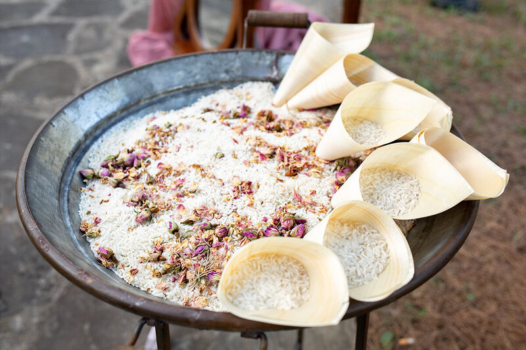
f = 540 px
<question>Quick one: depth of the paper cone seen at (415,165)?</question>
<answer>40.6 cm</answer>
